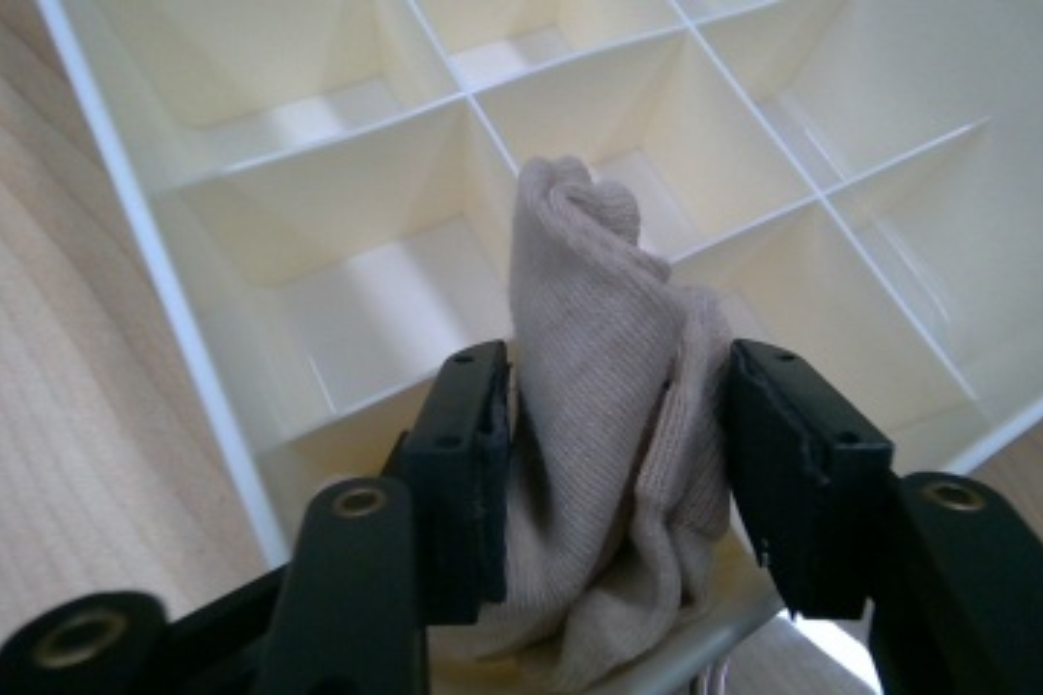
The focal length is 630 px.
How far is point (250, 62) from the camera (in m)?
0.172
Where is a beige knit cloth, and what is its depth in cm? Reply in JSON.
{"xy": [615, 485], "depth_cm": 8.4}
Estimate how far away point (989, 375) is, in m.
0.158
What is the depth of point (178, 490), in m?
0.148
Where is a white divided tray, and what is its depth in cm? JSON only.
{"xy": [899, 160], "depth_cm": 15.6}
